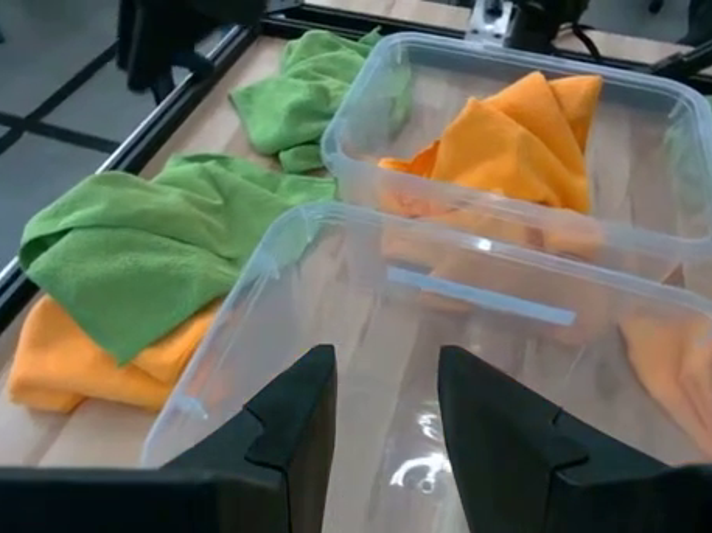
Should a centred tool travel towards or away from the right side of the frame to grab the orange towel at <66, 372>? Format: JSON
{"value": "away from"}

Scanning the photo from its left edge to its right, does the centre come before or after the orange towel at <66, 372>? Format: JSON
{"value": "after"}

